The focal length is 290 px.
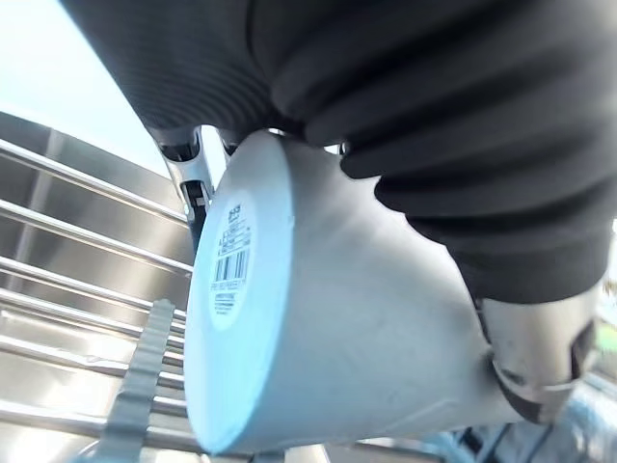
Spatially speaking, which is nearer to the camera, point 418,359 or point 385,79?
point 385,79

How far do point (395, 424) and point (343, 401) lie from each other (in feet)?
0.07

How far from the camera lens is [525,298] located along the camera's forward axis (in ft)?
0.21

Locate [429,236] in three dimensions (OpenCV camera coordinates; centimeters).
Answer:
(2.5, -0.1, 6.5)

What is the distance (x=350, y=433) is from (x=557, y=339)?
2.18 inches

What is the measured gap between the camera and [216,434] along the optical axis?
7.3 cm

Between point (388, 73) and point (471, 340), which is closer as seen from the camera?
point (388, 73)

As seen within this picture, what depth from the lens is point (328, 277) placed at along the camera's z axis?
2.64 inches

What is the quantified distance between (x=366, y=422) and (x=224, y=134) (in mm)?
95

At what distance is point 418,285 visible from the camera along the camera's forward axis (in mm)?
77

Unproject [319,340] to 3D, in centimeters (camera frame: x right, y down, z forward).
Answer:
(0.1, 2.3, 6.5)

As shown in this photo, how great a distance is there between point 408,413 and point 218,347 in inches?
2.17

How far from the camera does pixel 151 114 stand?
0.282 feet

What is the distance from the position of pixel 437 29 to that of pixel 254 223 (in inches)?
2.10

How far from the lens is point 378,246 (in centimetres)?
7.4

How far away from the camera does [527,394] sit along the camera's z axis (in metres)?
0.08

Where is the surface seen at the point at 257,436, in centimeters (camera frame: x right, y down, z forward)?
(-1.3, 4.5, 6.7)

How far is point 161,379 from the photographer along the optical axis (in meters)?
0.13

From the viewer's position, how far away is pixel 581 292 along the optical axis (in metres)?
0.06

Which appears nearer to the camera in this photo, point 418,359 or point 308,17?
point 308,17

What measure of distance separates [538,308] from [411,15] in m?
0.06
